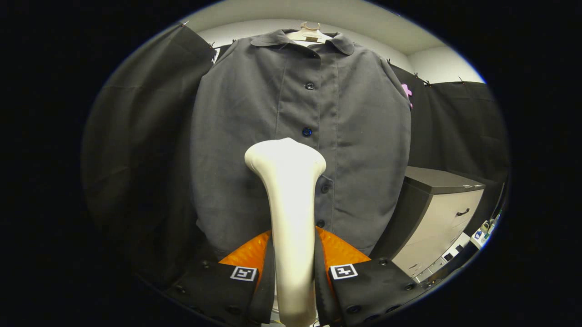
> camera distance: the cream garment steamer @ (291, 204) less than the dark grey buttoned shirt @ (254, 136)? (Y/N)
Y
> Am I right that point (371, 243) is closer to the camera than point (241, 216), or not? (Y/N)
N
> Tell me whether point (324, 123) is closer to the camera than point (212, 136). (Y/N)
N
